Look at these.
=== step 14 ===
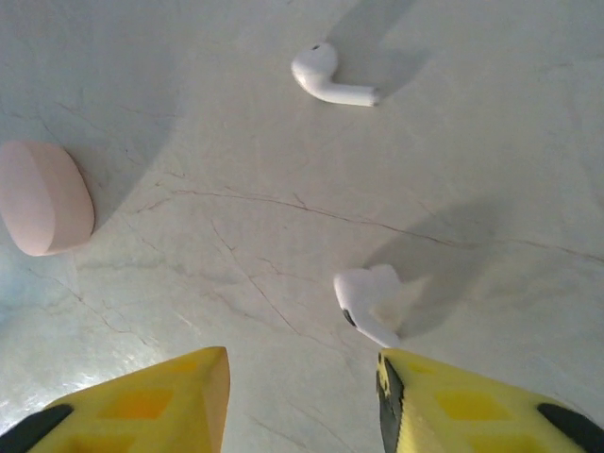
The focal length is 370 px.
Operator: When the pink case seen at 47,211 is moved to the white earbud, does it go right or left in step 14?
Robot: right
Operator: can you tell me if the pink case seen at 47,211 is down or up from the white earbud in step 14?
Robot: down
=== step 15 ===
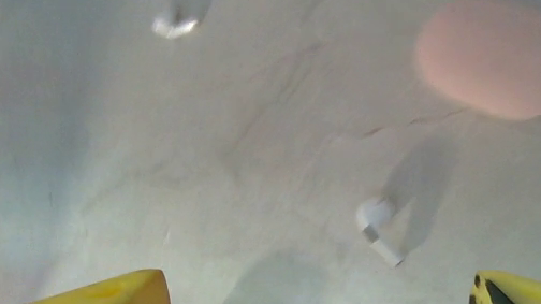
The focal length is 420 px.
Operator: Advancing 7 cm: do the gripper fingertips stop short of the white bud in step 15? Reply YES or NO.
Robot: YES.
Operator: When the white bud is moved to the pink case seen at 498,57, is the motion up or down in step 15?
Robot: up
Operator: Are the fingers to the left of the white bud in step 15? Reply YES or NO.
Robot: YES.
